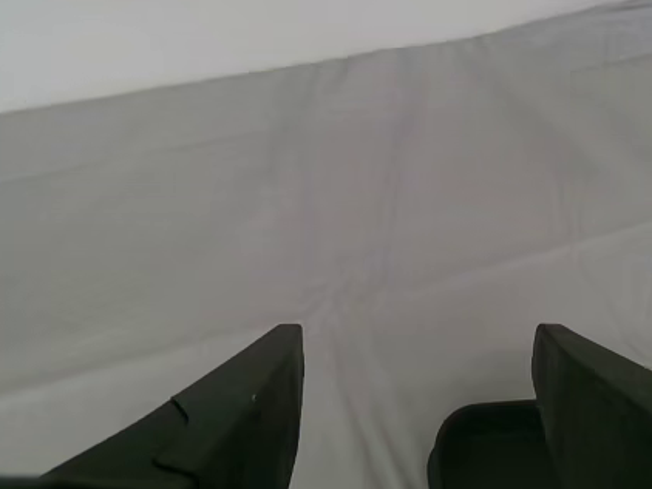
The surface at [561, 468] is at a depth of 9 centimetres.
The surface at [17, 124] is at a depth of 47 centimetres.
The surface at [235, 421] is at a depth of 7 centimetres.
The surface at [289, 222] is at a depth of 44 centimetres.
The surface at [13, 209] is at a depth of 44 centimetres.
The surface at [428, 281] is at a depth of 42 centimetres.
